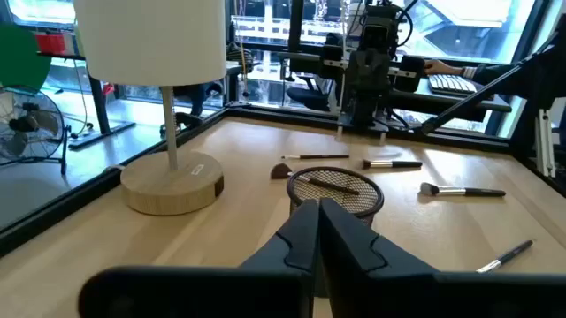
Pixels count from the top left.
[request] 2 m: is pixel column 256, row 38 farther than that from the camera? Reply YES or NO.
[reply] YES
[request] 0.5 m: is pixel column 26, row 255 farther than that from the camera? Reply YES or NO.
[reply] NO
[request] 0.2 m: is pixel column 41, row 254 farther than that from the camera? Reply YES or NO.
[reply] YES
